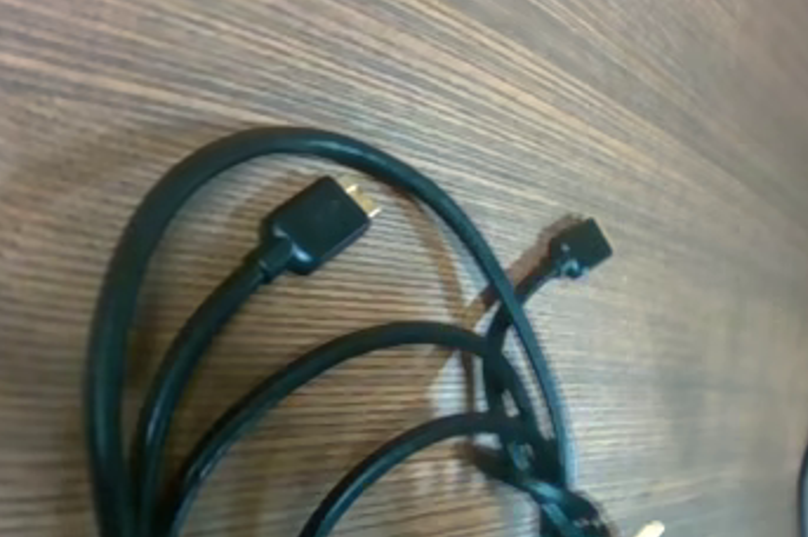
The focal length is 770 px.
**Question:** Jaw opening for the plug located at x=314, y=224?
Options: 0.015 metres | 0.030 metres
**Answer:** 0.015 metres

